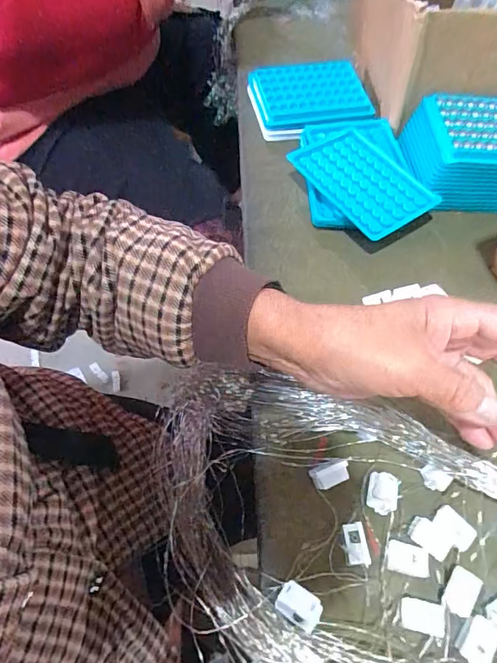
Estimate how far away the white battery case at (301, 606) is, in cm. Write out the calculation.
Edge pixels: (278, 593), (319, 622)
Real size ≈ 3.1 cm
Size in pixels = √((319 − 278)² + (622 − 593)²) = 50 px
Focal length ≈ 450 px
Distance from the camera = focal length × real size ÷ size in pixels = 450 × 3.1 ÷ 50 = 27.9 cm
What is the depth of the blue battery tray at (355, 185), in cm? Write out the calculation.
Edge pixels: (287, 155), (441, 200)
Real size ≈ 16.2 cm
Size in pixels = √((441 − 287)² + (200 − 155)²) = 160 px
Distance from the camera = focal length × real size ÷ size in pixels = 450 × 16.2 ÷ 160 = 45.6 cm
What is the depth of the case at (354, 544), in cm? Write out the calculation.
Edge pixels: (355, 521), (366, 567)
Real size ≈ 3.1 cm
Size in pixels = √((366 − 355)² + (567 − 521)²) = 47 px
Distance from the camera = focal length × real size ÷ size in pixels = 450 × 3.1 ÷ 47 = 29.7 cm
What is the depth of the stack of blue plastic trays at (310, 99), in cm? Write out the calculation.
Edge pixels: (256, 100), (365, 90)
Real size ≈ 12.8 cm
Size in pixels = √((365 − 256)² + (100 − 90)²) = 109 px
Distance from the camera = focal length × real size ÷ size in pixels = 450 × 12.8 ÷ 109 = 52.8 cm
